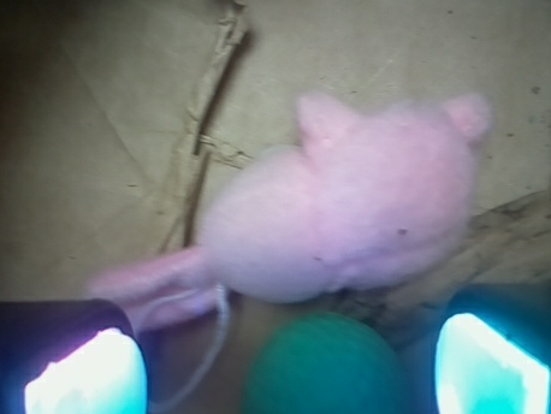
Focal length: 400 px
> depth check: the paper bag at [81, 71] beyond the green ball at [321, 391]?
Yes.
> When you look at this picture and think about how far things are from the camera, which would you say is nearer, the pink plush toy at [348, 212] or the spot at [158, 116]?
The pink plush toy at [348, 212] is nearer the lens.
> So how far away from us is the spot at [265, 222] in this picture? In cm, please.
I'd estimate 8.1 centimetres.
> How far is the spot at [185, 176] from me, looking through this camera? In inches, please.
I'd estimate 4.4 inches.
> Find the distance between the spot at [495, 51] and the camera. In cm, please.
I'd say 10.8 centimetres.
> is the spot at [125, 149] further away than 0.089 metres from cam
Yes.
